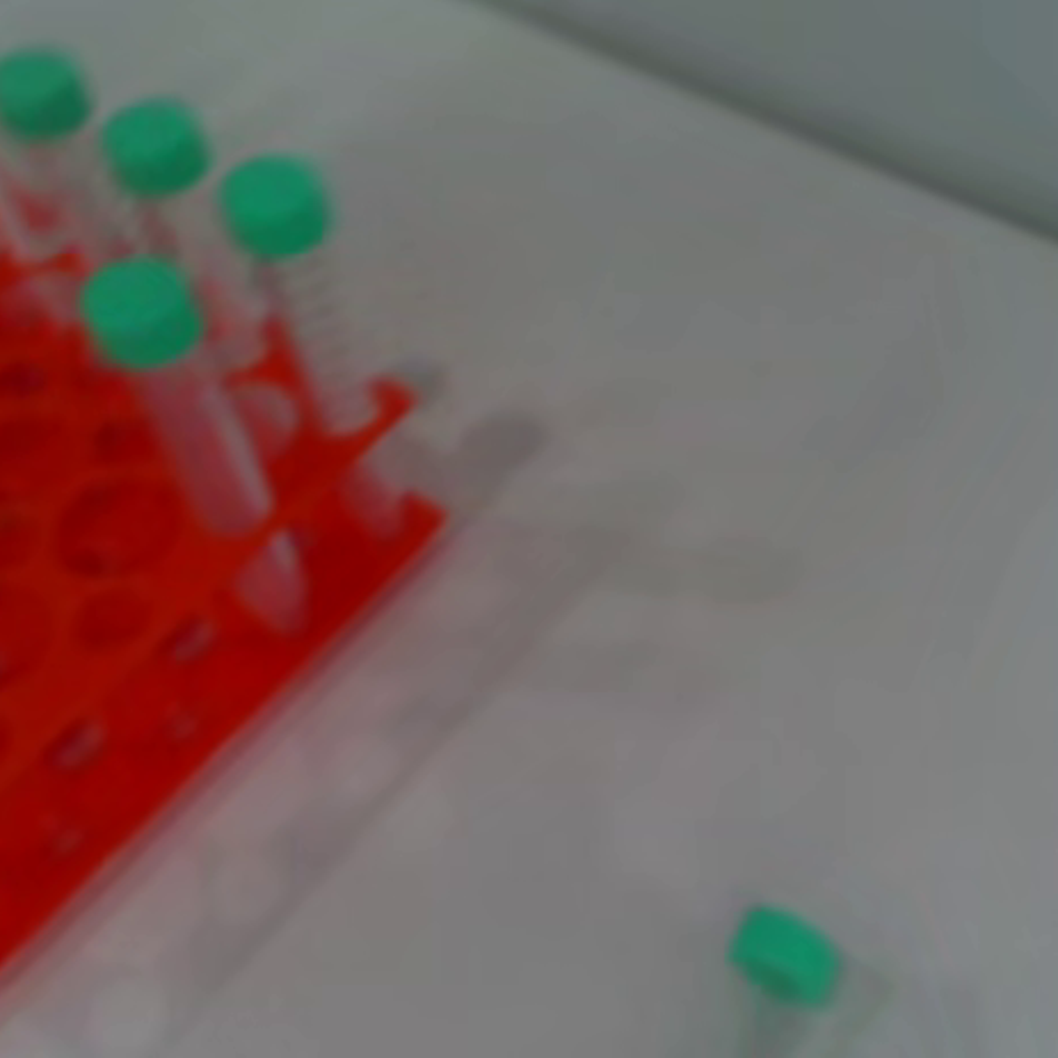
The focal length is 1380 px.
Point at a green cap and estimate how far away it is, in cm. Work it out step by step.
Position in the image: (140, 309)
Edge pixels: (124, 260), (158, 365)
Size in the image = √((158 - 124)² + (365 - 260)²) = 110 px
Physical size ≈ 2.0 cm
Depth = focal length × physical size / size in the image = 1380 × 2.0 / 110 = 25.1 cm
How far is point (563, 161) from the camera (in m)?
0.497
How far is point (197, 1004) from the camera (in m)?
0.313
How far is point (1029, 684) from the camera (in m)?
0.356
